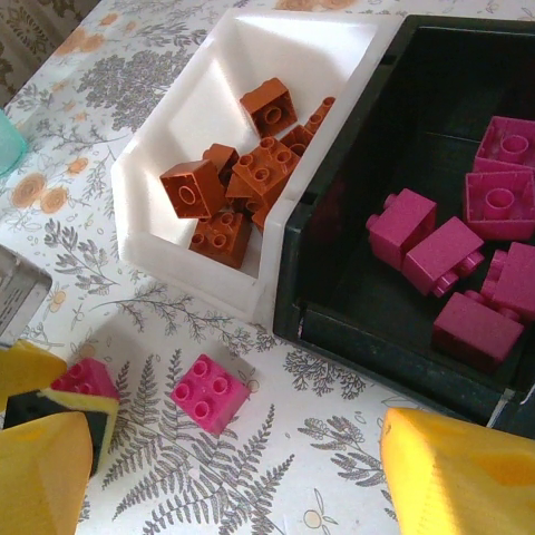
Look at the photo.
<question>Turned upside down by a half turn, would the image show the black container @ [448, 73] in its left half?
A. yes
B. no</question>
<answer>A. yes</answer>
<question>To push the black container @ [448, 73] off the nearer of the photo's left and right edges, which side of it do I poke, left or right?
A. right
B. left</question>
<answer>B. left</answer>
